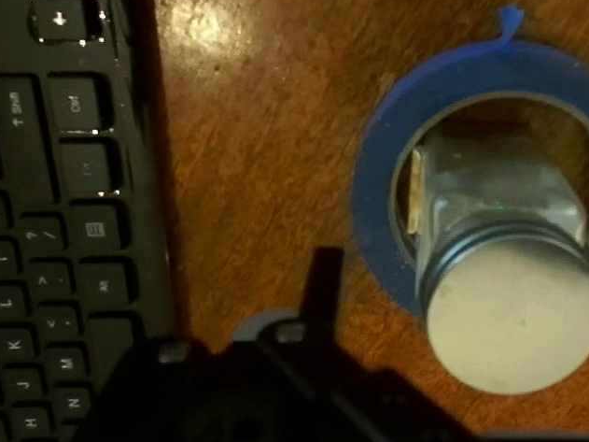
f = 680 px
What's the camera's distance to point (128, 190)? A rough figure will do. Roughly 26 centimetres.
Distance of the silver lid from the lens? A rough figure will do. The camera is 16 centimetres from the silver lid.
Locate the container and estimate the distance from the camera (cm). (498, 177), 19 centimetres
hey which is further back, the blue tape roll near (508, 69) or point (52, 412) Looks like point (52, 412).
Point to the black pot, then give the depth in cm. I'd need a view that shows the black pot, and this one doesn't.
At what distance from the camera does point (495, 103) appear? A rough figure will do. 24 centimetres or so.
